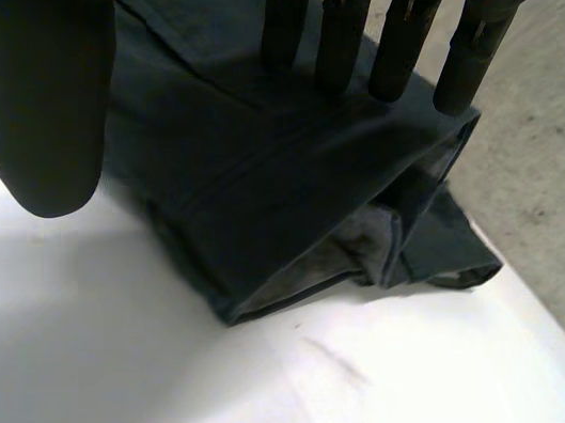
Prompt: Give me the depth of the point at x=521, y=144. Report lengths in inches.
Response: 23.6 inches.

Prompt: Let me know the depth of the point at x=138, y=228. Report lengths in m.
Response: 0.214 metres.

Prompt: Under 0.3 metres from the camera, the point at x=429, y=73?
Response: No.

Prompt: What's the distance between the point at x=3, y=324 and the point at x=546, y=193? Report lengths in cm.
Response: 64.0 centimetres.

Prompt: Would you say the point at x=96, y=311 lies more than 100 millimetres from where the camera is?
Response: Yes.

